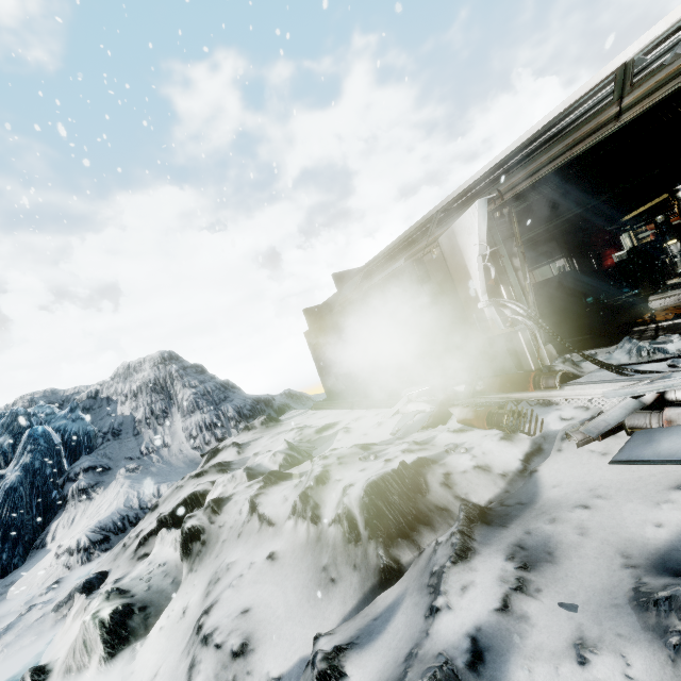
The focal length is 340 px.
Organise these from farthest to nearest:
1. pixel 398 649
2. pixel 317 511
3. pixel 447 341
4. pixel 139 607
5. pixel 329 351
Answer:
1. pixel 329 351
2. pixel 447 341
3. pixel 139 607
4. pixel 317 511
5. pixel 398 649

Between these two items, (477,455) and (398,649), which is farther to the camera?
(477,455)

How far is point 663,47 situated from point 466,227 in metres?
3.07

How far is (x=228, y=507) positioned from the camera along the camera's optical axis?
214 inches

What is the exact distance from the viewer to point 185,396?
47.0 ft

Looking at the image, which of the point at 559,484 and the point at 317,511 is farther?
the point at 317,511

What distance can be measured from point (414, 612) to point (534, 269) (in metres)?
14.0

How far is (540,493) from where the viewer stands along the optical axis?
3078mm

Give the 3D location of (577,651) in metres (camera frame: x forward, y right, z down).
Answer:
(1.52, 1.05, 1.39)

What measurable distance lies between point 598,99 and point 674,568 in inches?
241

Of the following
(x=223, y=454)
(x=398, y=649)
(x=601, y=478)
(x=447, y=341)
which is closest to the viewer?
(x=398, y=649)

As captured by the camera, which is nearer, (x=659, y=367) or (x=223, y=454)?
(x=659, y=367)

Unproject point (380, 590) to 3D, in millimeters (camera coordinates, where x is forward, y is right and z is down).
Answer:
(2889, 339, 2117)

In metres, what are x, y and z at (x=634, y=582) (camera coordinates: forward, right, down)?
(1.79, 1.55, 1.27)

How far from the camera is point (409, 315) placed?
7605 millimetres

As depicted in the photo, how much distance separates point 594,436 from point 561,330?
30.9 ft

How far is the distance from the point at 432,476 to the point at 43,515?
493 inches

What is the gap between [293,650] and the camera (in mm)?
2760

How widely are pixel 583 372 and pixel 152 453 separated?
13.5 metres

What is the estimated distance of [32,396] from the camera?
1692 cm

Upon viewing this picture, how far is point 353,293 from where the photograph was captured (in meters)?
10.4

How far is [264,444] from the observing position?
9617 millimetres

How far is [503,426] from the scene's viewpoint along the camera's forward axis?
391 cm
